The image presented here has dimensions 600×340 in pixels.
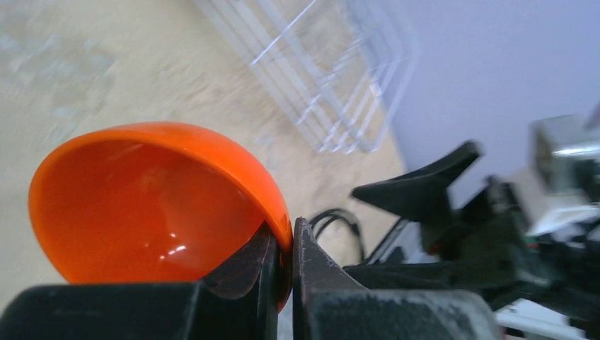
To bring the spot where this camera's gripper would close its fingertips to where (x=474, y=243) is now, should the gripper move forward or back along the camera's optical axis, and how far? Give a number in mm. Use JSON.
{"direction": "forward", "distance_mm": 83}

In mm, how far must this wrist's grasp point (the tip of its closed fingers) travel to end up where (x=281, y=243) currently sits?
37

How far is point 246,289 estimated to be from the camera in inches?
2.61

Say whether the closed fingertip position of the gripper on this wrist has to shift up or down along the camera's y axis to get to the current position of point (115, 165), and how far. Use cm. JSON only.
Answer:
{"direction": "up", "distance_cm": 2.7}

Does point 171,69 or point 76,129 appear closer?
point 76,129

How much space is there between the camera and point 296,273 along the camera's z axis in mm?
84

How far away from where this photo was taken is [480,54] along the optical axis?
1.897ft

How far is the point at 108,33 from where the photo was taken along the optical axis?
0.321m

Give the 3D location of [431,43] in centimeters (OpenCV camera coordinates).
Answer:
(26.2, -26.2, 62.3)

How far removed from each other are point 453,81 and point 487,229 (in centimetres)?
49.3

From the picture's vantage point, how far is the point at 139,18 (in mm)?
345

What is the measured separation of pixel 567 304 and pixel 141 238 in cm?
30.4

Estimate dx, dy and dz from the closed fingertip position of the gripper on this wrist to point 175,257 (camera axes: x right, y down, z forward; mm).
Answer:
(-64, 23, 21)

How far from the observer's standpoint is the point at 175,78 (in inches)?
14.33

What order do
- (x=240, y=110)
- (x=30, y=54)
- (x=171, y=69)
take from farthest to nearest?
(x=240, y=110), (x=171, y=69), (x=30, y=54)

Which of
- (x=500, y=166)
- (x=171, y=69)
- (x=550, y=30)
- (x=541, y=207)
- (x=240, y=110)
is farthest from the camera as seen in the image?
(x=500, y=166)

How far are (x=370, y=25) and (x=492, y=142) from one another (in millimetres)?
364

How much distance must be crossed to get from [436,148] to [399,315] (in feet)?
2.439

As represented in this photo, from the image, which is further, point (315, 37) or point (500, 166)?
point (500, 166)

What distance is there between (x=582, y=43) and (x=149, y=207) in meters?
0.663

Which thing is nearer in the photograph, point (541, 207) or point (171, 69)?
point (541, 207)

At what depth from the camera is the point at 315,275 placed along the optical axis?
0.258ft

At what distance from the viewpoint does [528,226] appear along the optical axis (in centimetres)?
20.5

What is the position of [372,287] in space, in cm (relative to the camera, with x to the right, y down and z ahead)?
(5.0, 8.5, 22.2)

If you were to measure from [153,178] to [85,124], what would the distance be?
0.198 m

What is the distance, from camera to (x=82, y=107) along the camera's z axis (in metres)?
0.295

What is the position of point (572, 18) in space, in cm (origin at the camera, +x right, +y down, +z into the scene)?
(42.8, -24.4, 48.3)
